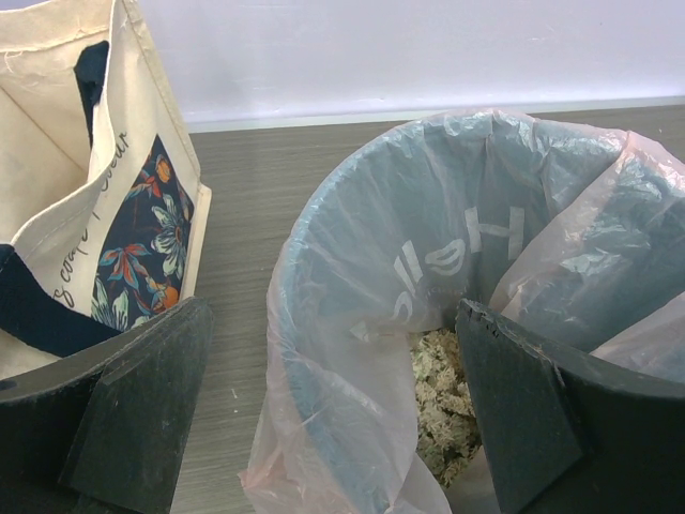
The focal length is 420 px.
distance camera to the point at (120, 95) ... 32 cm
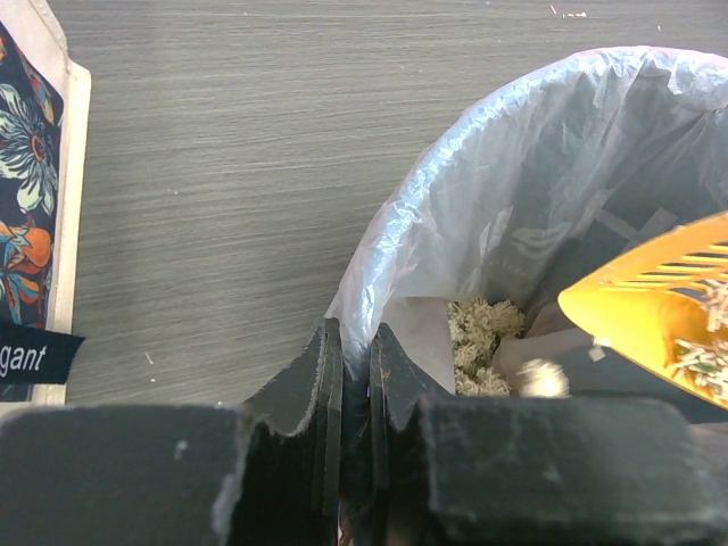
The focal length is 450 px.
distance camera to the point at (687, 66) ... 17 cm
